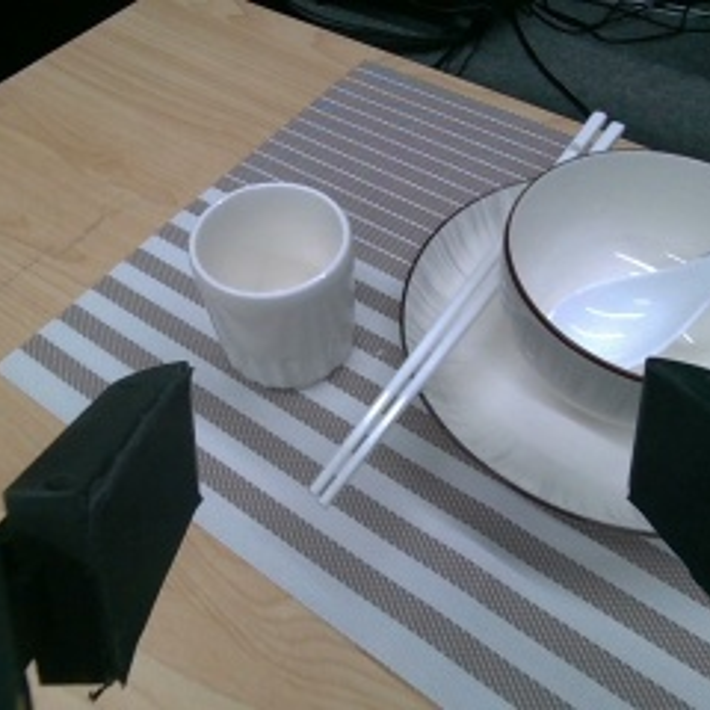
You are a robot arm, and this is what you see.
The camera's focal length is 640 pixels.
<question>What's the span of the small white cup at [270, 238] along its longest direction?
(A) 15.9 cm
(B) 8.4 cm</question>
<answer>B</answer>
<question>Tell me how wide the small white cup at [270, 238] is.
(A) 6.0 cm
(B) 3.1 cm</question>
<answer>A</answer>
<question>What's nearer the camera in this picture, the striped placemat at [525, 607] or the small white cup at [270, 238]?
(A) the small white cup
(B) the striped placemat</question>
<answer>B</answer>
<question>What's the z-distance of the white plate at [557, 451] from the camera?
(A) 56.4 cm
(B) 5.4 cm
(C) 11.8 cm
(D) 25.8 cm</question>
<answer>D</answer>
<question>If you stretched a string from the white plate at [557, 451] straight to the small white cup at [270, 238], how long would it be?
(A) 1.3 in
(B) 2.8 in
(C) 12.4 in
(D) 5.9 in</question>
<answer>D</answer>
